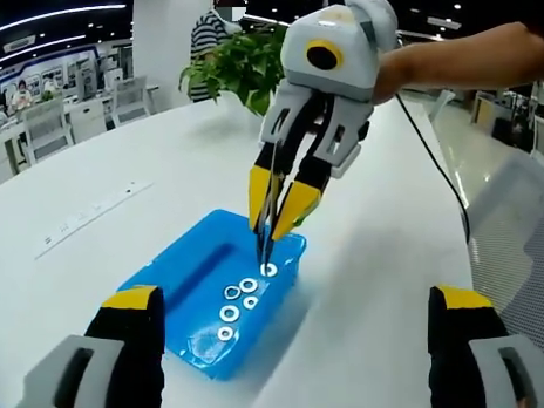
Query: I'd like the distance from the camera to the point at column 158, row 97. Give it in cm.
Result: About 275.0cm.
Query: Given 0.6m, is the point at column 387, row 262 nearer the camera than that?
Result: yes
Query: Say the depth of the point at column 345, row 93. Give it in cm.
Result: Its depth is about 17.7cm.
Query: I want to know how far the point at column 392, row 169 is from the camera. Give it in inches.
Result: I'd say 20.4in.
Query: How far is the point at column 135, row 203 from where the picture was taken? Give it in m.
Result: Close to 0.409m.
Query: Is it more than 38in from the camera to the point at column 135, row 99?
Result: yes
